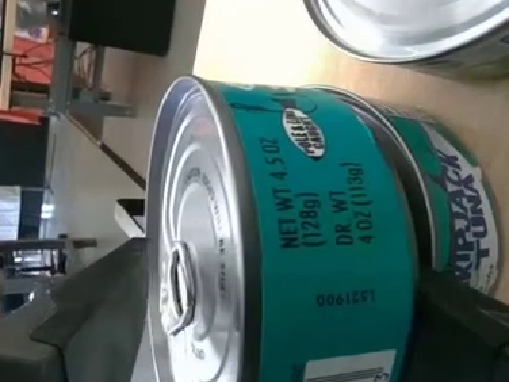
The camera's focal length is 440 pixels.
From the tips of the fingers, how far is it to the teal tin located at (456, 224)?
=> 5 centimetres
